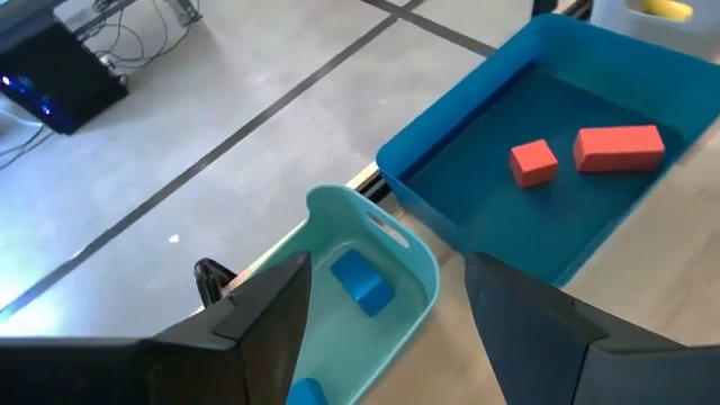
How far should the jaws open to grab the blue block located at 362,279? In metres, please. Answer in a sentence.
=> A gripper closing on the blue block located at 362,279 needs an opening of about 0.031 metres.
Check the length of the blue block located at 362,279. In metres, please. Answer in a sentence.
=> The real-world length of the blue block located at 362,279 comes to approximately 0.061 metres.
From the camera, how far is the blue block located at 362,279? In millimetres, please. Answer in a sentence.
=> Looking through the camera, the blue block located at 362,279 is about 322 millimetres away.
